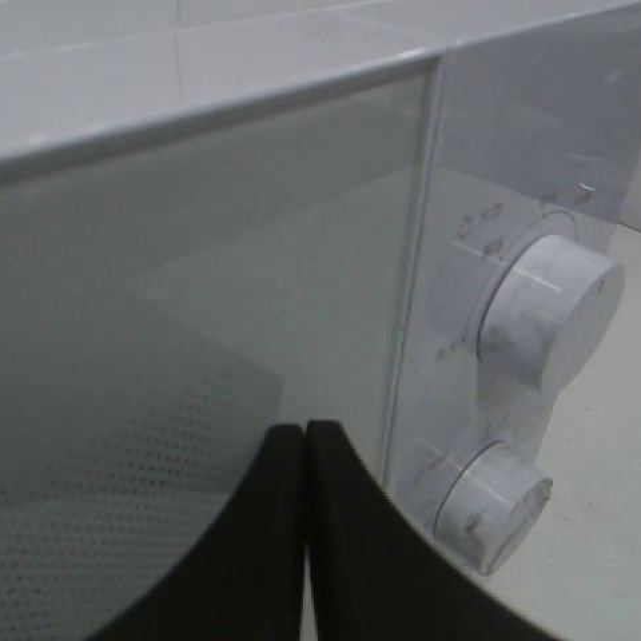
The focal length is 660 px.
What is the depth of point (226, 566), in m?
0.075
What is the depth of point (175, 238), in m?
0.088
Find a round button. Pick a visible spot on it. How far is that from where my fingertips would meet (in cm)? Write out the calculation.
Where the fingertips would meet: pixel (293, 464), depth ≈ 12.1 cm
Round button: pixel (550, 313), depth ≈ 15.2 cm
Forward = object depth − fingertip depth = 15.2 − 12.1 = 3.1 cm
Right of the fingertips ≈ 5.9 cm
Down from the fingertips ≈ -2.7 cm
Total distance = √(forward² + right² + down²) = √(3.1² + 5.9² + (-2.7)²) = 7.2 cm
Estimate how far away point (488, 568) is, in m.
0.202
